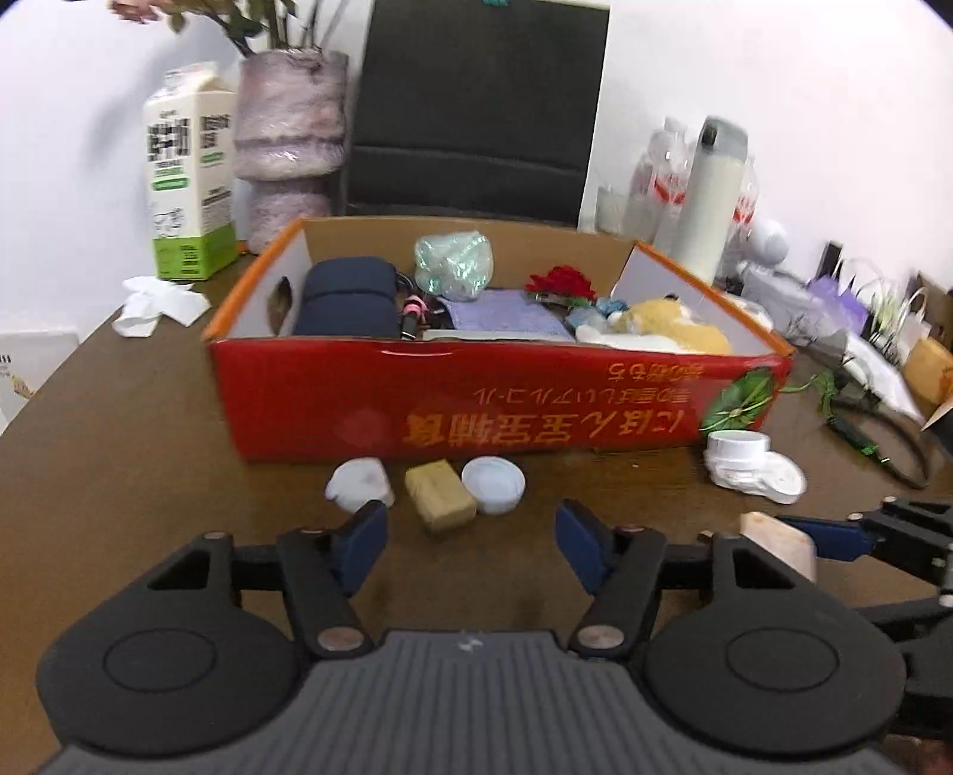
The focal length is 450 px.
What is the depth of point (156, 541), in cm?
15.5
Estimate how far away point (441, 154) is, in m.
0.410
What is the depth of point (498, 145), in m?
0.406
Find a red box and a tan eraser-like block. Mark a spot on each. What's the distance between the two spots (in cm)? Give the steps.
Red box: at (507, 400), depth ≈ 20.2 cm
Tan eraser-like block: at (439, 493), depth ≈ 19.1 cm
Gap across the image ≈ 5.1 cm
Depth gap = 20.2 - 19.1 = 1.1 cm
Straight-line distance = √(gap across the image² + depth gap²) = √(5.1² + 1.1²) = 5.2 cm
